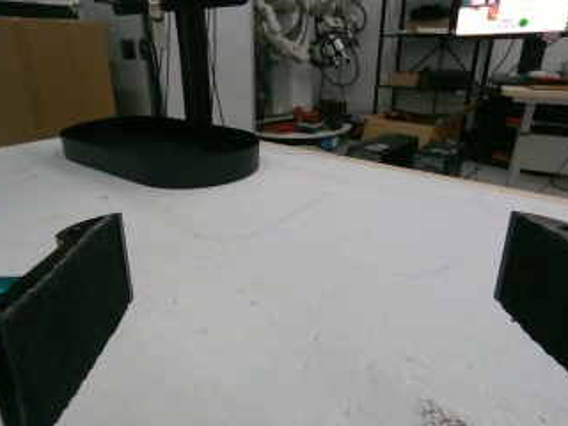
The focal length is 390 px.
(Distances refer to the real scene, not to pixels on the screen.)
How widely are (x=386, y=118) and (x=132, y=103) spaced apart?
65.89 inches

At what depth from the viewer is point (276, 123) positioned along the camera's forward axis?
119.50 inches

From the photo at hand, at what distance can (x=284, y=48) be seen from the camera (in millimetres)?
2794

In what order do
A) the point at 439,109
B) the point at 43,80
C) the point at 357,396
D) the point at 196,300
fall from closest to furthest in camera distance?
the point at 357,396 → the point at 196,300 → the point at 43,80 → the point at 439,109

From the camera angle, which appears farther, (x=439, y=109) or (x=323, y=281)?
(x=439, y=109)

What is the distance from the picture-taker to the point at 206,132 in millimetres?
527

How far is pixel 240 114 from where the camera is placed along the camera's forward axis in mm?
2516

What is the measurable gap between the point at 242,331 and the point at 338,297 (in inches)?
2.36

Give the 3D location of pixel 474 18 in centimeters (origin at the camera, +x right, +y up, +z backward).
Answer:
(70.1, 71.4, -143.1)

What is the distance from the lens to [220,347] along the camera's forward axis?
0.18 meters

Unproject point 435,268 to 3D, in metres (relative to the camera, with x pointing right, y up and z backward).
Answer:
(0.097, -0.036, -0.251)

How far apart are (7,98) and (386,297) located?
1982 millimetres

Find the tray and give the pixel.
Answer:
[162,151]

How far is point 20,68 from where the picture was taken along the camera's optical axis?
161.9cm

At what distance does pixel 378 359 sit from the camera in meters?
0.18

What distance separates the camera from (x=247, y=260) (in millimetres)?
258

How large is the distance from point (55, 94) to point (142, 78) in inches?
20.71

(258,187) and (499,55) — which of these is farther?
(499,55)
